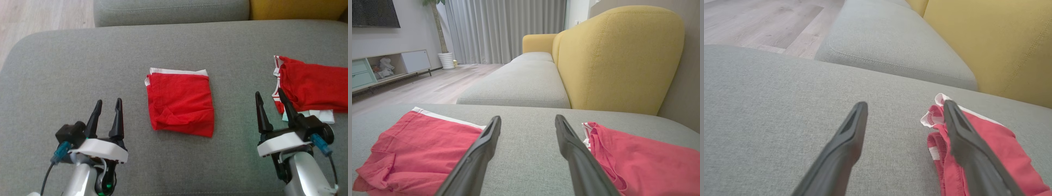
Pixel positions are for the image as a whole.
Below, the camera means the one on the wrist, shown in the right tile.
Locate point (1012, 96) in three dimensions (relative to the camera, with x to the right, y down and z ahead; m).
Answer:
(0.468, -0.002, 0.613)

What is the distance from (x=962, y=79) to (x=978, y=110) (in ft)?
0.930

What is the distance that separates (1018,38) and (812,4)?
213.1cm

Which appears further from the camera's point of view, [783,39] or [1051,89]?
[783,39]

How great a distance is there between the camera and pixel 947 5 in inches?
43.06

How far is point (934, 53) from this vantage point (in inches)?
26.45

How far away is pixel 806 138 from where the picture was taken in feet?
0.773

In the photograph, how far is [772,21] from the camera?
1.501 meters

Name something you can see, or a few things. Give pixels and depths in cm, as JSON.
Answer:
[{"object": "folded garment", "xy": [1006, 153], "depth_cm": 21.8}]

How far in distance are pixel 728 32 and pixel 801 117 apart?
1286 millimetres

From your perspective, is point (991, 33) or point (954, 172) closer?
point (954, 172)

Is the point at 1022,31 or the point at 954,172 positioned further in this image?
the point at 1022,31

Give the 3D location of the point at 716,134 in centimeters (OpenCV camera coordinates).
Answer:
(-16.8, 3.8, 22.0)

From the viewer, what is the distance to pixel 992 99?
0.449 m

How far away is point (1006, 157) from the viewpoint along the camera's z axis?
0.215m

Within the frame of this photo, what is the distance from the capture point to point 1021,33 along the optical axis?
1.806 ft

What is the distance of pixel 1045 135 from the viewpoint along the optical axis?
13.67 inches

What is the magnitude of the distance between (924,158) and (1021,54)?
54.7 centimetres
